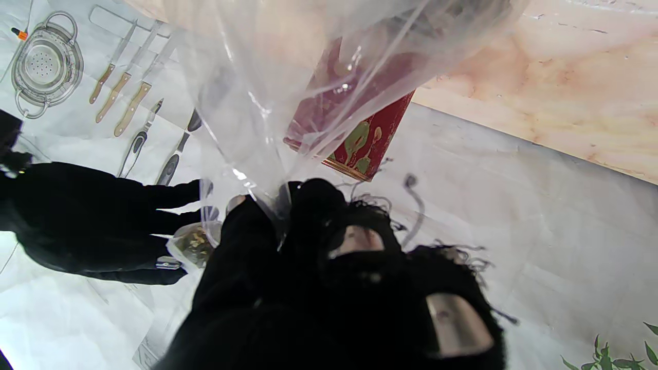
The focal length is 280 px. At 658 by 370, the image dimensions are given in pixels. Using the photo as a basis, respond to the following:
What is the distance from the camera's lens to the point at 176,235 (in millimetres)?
206

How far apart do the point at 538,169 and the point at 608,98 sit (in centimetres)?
18.5

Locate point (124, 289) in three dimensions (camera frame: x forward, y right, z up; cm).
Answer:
(58.0, -42.6, -20.2)

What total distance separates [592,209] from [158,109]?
2.765ft

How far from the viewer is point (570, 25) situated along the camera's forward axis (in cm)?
21.0

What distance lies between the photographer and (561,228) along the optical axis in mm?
409

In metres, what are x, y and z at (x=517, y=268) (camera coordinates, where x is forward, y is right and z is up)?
(0.411, 0.278, -0.112)

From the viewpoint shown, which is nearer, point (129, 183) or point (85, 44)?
point (129, 183)

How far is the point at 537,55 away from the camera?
25.8 centimetres

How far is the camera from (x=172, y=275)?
0.771 ft

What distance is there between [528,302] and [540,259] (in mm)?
64

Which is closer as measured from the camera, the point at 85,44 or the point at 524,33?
the point at 524,33

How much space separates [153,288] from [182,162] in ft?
0.858

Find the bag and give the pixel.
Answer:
(287,87)

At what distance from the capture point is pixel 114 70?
0.734 metres

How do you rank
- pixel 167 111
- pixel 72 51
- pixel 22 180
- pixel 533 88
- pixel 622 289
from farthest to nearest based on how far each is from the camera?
pixel 72 51 → pixel 167 111 → pixel 622 289 → pixel 533 88 → pixel 22 180

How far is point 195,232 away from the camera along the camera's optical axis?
0.213 m
